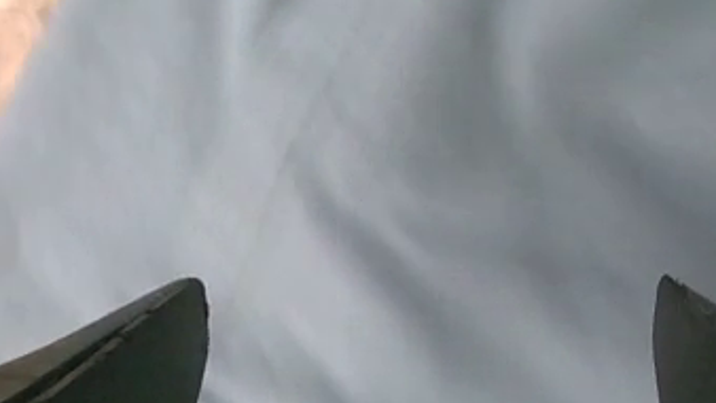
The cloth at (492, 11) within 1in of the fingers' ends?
No
